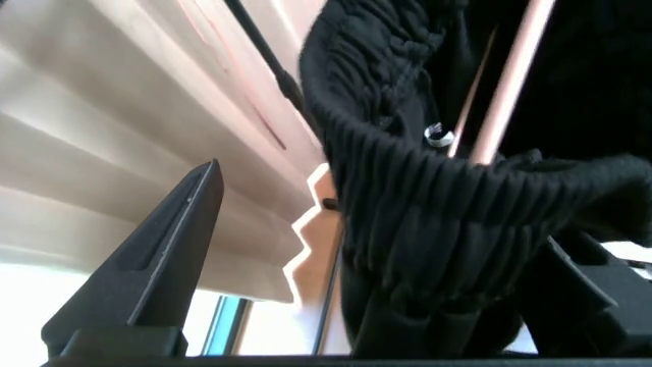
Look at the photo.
Pixel (279, 254) appears at a camera distance of 1.202 m.
Along the camera's viewing axis, pixel (194, 65) is 0.679 m out.
Looking at pixel (194, 51) and pixel (230, 124), the one further back is pixel (230, 124).
The nearer to the camera, of pixel (49, 165) and pixel (128, 121), is pixel (49, 165).
